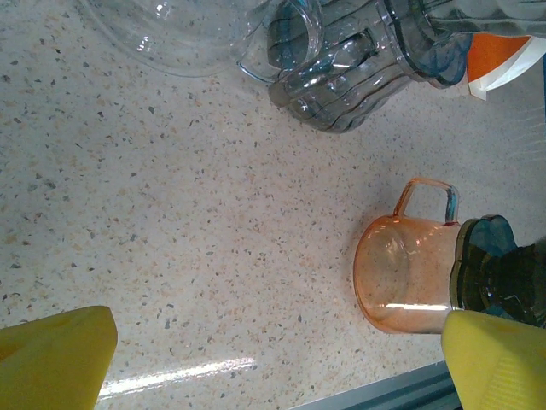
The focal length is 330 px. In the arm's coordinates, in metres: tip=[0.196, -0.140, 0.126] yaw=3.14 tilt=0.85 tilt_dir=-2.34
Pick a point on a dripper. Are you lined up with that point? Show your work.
Dripper: pixel (498, 273)
Going straight down, the gripper lands at: (149, 281)
Gap right in the image ~ 0.194 m
Gap up in the image ~ 0.000 m
Image right, in the arm's axes = (cos(yaw), sin(yaw)) = (cos(3.14), sin(3.14)) = (-1.000, 0.002)
Image up, in the arm's axes = (-sin(yaw), cos(yaw)) = (-0.002, -1.000)
Move = gap right * image right + gap up * image up = 0.194 * (-1.000, 0.002) + 0.000 * (-0.002, -1.000) = (-0.194, 0.000) m
Goal = tip + move = (0.196, -0.140) + (-0.194, 0.000) = (0.002, -0.140) m
Distance to move = sqrt((-0.194)**2 + 0.000**2) = 0.194 m
Lined up (within 0.02 m)? 0.194 >= 0.02, so no
